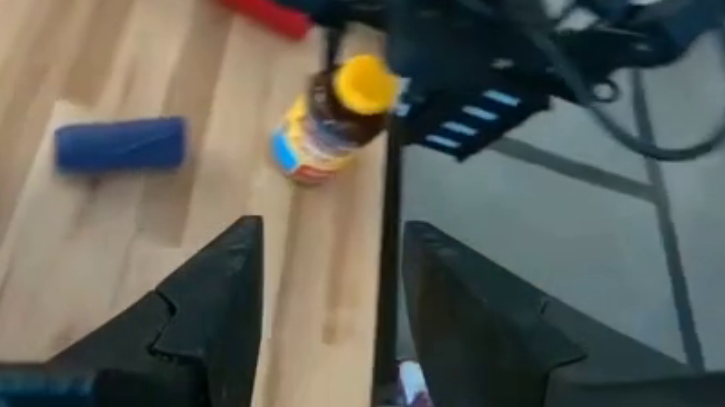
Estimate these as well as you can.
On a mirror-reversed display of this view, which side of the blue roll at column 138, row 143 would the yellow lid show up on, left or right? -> left
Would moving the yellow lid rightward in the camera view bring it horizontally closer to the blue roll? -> no
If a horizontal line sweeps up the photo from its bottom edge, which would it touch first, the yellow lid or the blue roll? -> the blue roll
